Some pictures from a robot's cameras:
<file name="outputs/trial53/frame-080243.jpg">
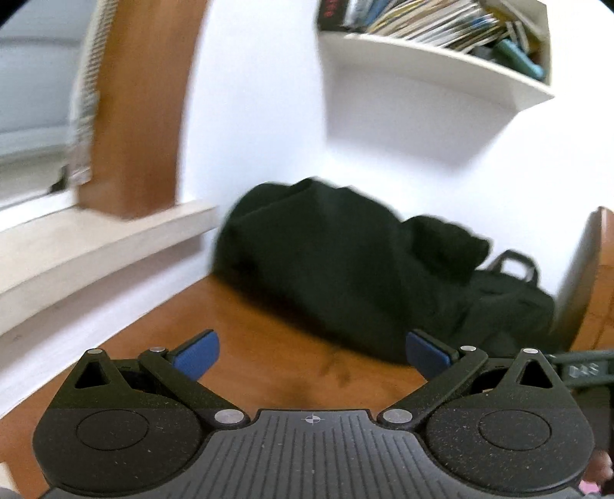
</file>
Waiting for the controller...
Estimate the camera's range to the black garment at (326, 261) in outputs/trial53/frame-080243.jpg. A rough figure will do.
It's about 36cm away.
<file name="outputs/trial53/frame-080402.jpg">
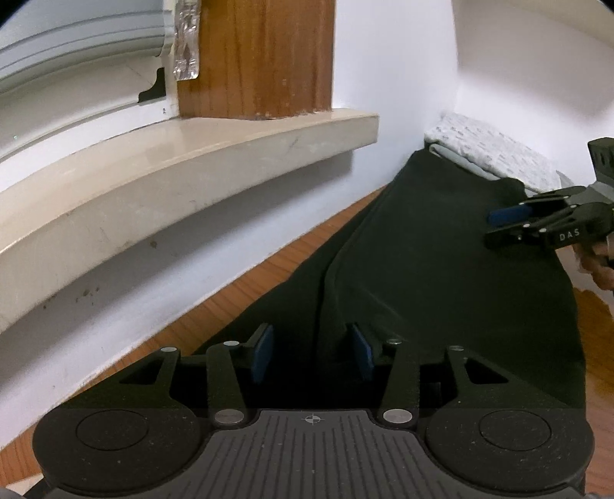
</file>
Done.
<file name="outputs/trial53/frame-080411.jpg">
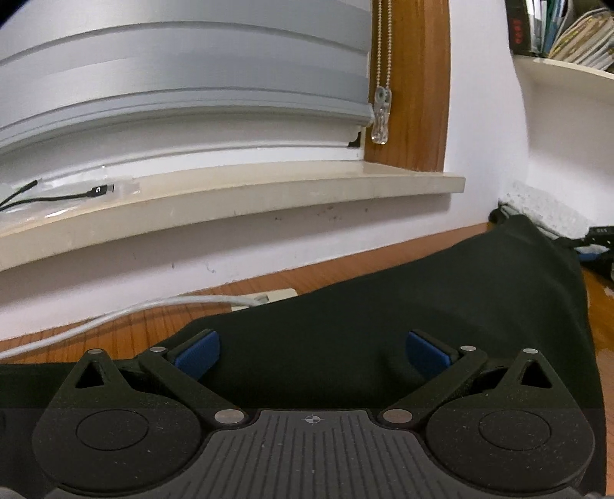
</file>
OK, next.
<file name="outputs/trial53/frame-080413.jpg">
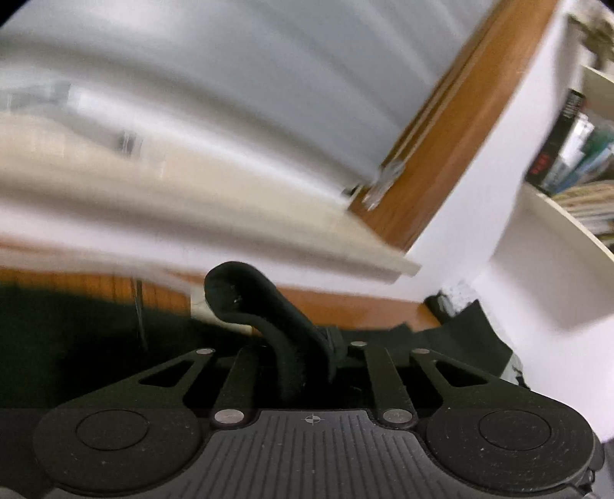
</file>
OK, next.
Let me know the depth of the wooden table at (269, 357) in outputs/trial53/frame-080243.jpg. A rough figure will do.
It's about 26cm away.
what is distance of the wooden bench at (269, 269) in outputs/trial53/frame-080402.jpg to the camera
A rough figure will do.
About 22cm from the camera.
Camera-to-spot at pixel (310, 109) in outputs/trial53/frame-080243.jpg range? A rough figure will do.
I'd estimate 58cm.
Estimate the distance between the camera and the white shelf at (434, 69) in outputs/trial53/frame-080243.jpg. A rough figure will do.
It's about 53cm away.
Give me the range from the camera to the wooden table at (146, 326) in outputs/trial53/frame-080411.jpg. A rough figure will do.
The depth is 22cm.
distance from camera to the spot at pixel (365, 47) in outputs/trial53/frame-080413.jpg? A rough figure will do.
Looks like 29cm.
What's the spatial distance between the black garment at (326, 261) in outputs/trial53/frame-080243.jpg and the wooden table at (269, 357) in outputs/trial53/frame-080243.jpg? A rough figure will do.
Straight line: 14cm.
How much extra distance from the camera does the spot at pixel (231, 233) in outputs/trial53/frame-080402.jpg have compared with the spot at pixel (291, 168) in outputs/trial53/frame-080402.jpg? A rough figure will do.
That's about 4cm.
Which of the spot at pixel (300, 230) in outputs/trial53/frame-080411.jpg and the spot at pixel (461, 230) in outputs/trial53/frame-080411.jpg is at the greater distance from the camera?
The spot at pixel (461, 230) in outputs/trial53/frame-080411.jpg, by depth.
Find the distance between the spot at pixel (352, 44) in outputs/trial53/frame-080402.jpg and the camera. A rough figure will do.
Estimated at 21cm.
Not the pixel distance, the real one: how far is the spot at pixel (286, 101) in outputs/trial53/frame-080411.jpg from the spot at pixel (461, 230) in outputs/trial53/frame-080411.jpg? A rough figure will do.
I'd say 42cm.
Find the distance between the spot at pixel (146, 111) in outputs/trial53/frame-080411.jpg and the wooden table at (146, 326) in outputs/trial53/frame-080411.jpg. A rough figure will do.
About 21cm.
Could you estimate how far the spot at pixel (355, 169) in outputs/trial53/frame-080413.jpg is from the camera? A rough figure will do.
That's 43cm.
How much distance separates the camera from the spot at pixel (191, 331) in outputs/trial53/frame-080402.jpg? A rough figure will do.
17cm.
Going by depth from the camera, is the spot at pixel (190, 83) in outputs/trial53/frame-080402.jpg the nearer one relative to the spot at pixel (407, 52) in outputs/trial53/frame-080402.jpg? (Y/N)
Y
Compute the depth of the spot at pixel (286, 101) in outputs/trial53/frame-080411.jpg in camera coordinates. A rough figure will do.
The camera is 32cm from the spot at pixel (286, 101) in outputs/trial53/frame-080411.jpg.
